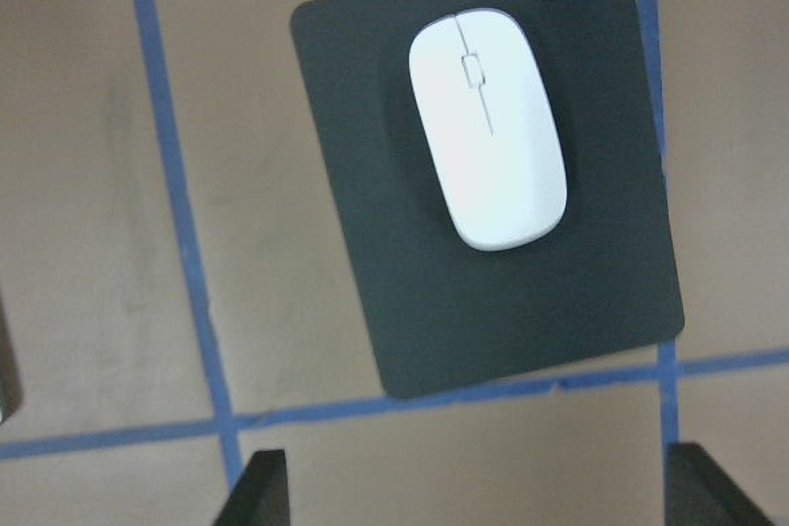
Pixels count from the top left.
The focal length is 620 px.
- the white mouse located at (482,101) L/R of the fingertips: Right.
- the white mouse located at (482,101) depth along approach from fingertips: 14.2 cm.
